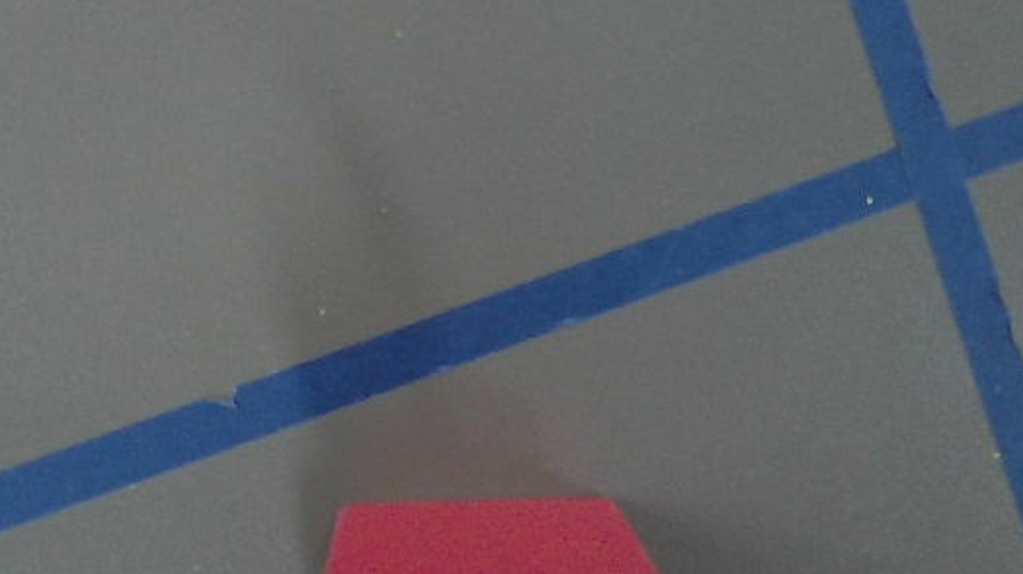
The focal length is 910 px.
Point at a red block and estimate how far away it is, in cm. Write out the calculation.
Pixel: (516, 569)
Edge pixels: (328, 568), (654, 568)
Apparent size = 654 - 328 = 326 px
True size ≈ 4.8 cm
Depth = focal length * true size / apparent size = 910 * 4.8 / 326 = 13.4 cm
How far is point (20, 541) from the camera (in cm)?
16.0
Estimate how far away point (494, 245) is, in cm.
16.2
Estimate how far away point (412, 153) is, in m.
0.16
